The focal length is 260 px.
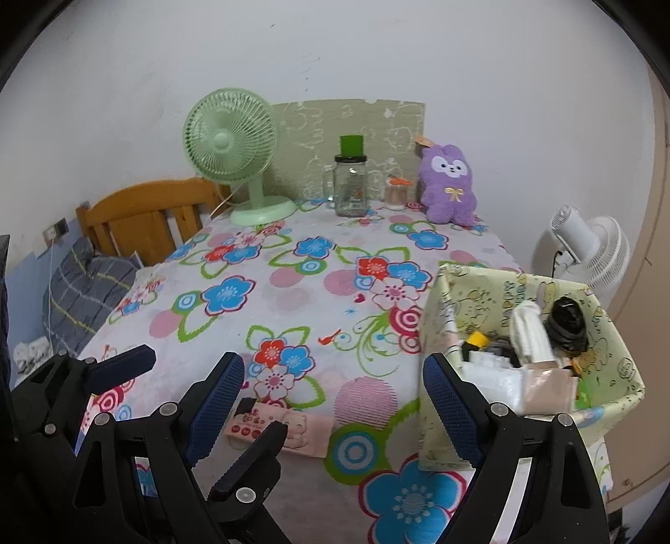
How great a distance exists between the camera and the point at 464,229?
0.516 metres

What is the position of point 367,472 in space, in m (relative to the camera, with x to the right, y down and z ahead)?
(0.028, 0.147, 0.165)

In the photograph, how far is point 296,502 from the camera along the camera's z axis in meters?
0.145

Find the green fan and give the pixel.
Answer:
(235, 147)

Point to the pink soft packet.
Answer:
(293,431)

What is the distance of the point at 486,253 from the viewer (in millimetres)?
430

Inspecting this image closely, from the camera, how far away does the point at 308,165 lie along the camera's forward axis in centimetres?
64.7

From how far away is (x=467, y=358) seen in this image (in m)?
0.207

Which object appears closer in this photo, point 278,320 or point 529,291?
point 529,291

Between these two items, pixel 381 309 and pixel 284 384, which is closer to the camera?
pixel 284 384

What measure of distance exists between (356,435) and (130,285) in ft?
3.098

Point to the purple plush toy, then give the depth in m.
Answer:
[447,185], 0.507 m

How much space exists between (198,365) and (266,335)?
91 millimetres

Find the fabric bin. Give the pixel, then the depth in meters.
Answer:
(460,293), 0.222 meters

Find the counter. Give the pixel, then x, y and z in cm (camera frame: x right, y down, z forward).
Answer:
(292,293), at (-5.6, 1.0, 35.4)

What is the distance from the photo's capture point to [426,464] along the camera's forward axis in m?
0.146

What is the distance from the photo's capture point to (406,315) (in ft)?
1.017

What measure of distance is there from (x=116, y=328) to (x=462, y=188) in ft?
2.395

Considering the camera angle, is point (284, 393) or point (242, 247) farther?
point (242, 247)

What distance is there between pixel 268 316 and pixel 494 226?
2.302 ft

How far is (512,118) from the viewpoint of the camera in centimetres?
46.0

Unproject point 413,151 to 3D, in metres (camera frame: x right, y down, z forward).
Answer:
(0.209, -0.355, 0.585)

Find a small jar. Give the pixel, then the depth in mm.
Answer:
(396,193), 582 mm
